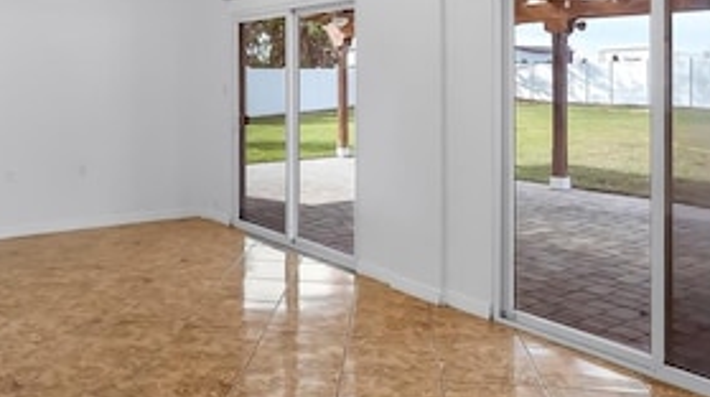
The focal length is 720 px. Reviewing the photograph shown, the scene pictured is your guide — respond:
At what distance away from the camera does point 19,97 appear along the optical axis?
630 centimetres

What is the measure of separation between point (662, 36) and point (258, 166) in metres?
4.23

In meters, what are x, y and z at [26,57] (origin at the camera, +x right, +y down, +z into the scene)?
(-3.07, -1.31, 6.29)

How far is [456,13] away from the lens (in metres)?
4.57

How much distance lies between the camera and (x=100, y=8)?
670cm

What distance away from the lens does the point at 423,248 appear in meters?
4.99

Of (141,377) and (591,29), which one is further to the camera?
(591,29)

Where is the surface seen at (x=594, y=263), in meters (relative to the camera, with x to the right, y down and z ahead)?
(1.74, 0.46, 5.72)

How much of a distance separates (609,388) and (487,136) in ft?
5.09

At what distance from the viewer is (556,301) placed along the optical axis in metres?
4.84

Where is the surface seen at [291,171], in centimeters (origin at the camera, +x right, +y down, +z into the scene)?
(-60, -25, 641)

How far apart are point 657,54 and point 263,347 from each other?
98.9 inches

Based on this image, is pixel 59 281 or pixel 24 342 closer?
pixel 24 342

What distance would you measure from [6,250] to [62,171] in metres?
1.06

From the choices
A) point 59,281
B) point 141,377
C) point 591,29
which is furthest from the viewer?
point 59,281

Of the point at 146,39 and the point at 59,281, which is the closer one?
the point at 59,281

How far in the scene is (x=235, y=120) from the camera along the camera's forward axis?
275 inches

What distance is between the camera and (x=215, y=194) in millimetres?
7311

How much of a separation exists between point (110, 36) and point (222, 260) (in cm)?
269

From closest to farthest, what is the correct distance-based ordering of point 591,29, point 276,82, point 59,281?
point 591,29 → point 59,281 → point 276,82

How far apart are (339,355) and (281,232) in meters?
2.80

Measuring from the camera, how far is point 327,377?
3.64m

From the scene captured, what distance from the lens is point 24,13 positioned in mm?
6221
